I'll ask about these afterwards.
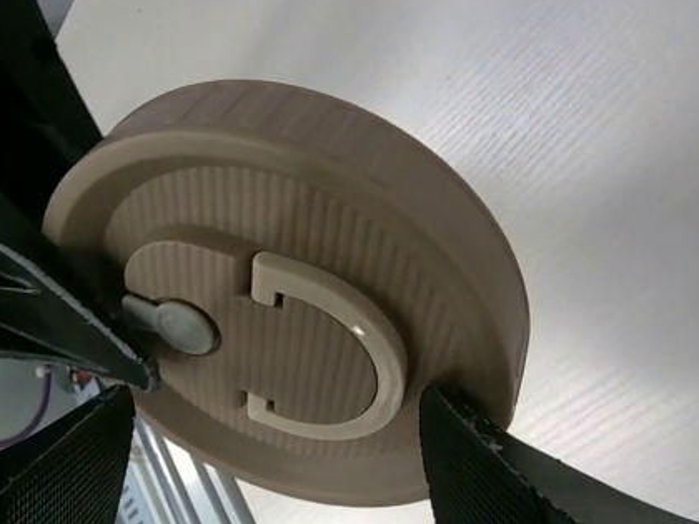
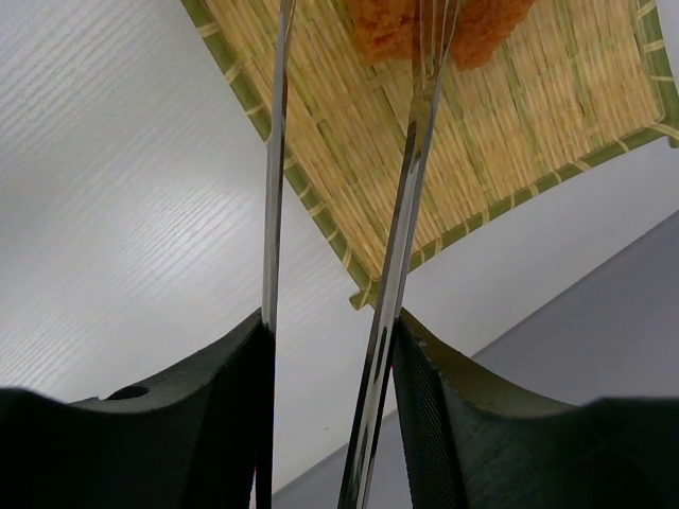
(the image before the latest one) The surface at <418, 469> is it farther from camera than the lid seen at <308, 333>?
Yep.
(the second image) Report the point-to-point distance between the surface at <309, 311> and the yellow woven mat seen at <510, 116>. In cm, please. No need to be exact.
They're about 17 centimetres apart.
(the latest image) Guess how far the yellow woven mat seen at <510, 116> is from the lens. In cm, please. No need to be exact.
Maybe 23 centimetres.
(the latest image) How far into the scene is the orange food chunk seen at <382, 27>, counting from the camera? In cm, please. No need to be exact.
It's 17 centimetres away.
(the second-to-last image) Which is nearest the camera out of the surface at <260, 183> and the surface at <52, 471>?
The surface at <52, 471> sits closer.
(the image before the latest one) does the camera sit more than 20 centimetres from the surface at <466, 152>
Yep.
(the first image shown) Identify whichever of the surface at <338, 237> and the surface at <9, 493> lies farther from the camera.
The surface at <338, 237>, I'd say.
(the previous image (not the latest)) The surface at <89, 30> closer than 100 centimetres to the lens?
Yep.
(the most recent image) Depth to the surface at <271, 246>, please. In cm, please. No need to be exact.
Maybe 24 centimetres.
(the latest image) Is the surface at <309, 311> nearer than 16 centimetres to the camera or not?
Nope.
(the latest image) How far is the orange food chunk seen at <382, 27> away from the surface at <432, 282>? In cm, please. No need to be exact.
It comes to 16 centimetres.
